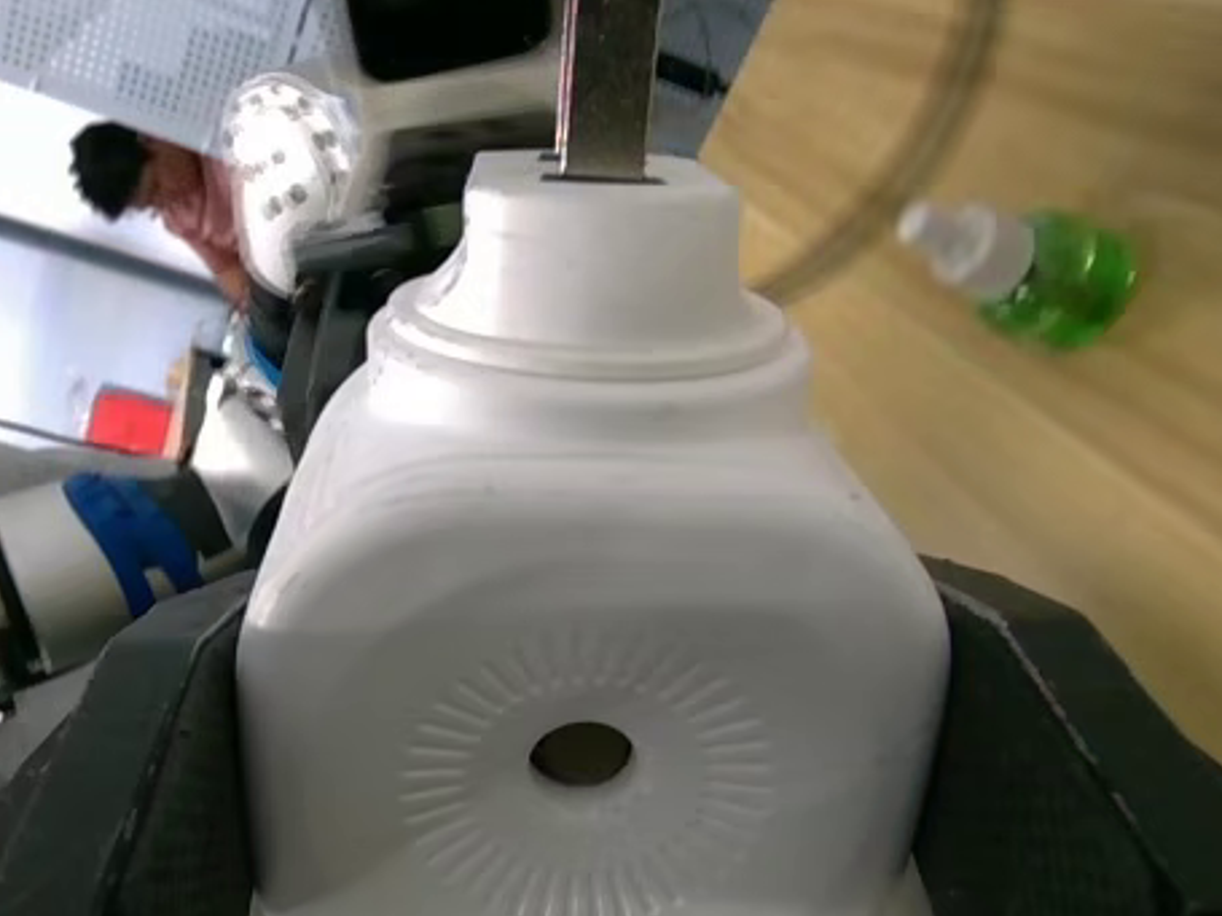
To crop away whatever lies beyond the small green bottle at 1051,278, on the side opposite the metal prong, which edge of the image would you trim, left or right? Format: JSON
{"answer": "right"}
Which side of the metal prong, right or left as the camera sees it, would you poke so that it slides farther from the white cap at 978,245? Format: JSON
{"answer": "right"}
A card covers exactly one half of the image, right or left. Which half must it be if the small green bottle at 1051,278 is showing? Format: JSON
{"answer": "left"}
If this photo were converted to a disparity image with closer points shown lighter, which would be darker, the small green bottle at 1051,278 or the metal prong? Format: JSON
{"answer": "the small green bottle"}
